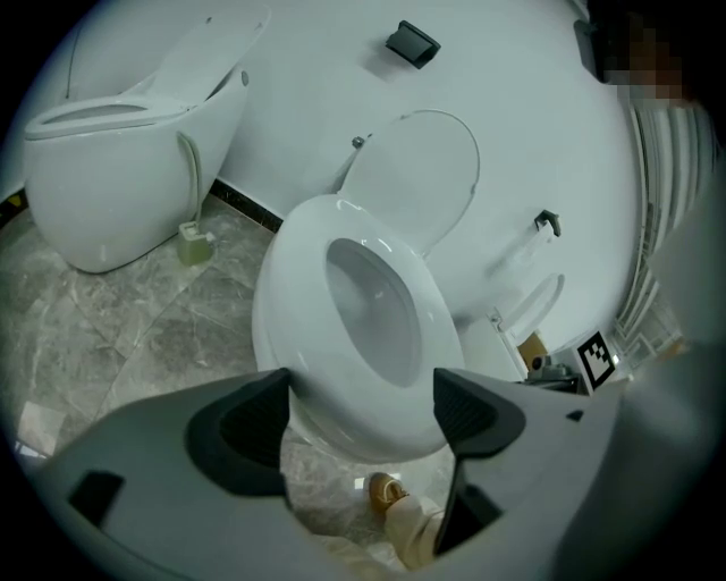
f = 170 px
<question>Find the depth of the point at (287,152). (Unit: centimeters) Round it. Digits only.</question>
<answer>59</answer>
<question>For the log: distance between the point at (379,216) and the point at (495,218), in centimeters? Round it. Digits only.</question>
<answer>72</answer>
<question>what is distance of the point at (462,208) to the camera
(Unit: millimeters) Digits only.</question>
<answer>453</answer>
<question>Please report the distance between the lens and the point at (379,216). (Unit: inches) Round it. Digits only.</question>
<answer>18</answer>
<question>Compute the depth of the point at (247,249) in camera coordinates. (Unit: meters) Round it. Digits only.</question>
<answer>0.64</answer>
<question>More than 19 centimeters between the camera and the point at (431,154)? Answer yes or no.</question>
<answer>Yes</answer>
